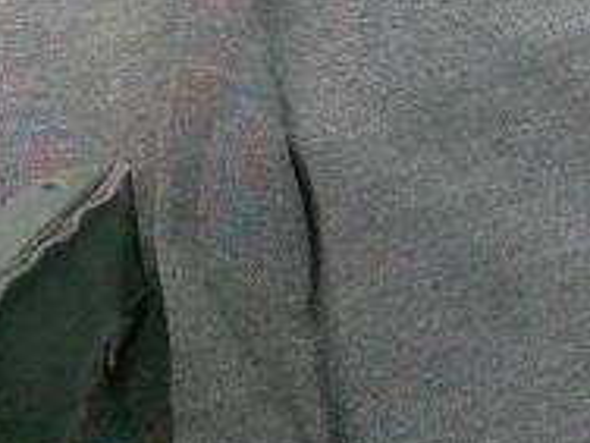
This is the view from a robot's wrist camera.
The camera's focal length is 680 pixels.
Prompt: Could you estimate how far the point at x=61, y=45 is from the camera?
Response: Maybe 12.6 cm.

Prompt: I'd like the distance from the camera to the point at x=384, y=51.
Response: It's about 11.5 cm away.

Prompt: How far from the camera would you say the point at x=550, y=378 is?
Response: 9.5 cm.

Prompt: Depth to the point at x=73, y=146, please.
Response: It's 11.8 cm away.

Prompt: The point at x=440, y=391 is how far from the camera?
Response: Looks like 9.6 cm.

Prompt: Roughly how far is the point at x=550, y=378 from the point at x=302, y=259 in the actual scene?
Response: Roughly 4.0 cm.

